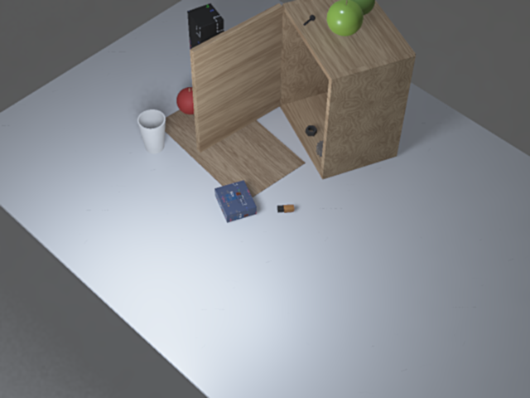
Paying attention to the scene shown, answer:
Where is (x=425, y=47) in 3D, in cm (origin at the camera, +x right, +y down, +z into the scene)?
(64.9, -61.2, 365.9)

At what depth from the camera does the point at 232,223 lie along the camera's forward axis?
6.882 feet

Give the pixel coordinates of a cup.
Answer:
(152, 130)

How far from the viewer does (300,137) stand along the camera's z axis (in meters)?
2.25

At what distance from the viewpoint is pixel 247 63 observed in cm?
212.3

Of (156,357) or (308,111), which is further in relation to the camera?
(156,357)

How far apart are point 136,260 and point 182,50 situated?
2.304ft

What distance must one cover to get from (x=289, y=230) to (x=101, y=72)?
0.72m

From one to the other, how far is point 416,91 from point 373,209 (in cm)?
42.0

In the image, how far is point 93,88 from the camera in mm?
2371

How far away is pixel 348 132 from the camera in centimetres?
208.2

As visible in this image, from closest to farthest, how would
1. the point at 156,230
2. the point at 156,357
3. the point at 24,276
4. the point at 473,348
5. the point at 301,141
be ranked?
1. the point at 473,348
2. the point at 156,230
3. the point at 301,141
4. the point at 156,357
5. the point at 24,276

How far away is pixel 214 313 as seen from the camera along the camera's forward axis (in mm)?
1946

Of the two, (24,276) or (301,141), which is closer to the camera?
(301,141)

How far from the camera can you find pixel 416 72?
140.43 inches

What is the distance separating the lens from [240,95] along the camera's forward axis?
86.12 inches

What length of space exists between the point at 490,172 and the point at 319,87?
48.2 centimetres

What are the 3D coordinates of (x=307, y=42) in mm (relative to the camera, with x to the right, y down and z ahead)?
(94, -345, 1998)
